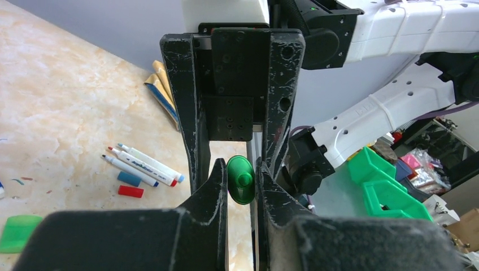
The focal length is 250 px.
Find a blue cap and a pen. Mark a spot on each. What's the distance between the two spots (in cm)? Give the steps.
Blue cap: pixel (127, 178), depth ~ 33.7 cm
Pen: pixel (117, 163), depth ~ 34.5 cm
Offset in the image plane ~ 2.7 cm
Depth offset = 34.5 - 33.7 = 0.8 cm
Straight-line distance = sqrt(offset in the image plane**2 + depth offset**2) = sqrt(2.7**2 + 0.8**2) = 2.8 cm
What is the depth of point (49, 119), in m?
0.341
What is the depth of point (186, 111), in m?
0.168
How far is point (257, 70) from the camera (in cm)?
17.0
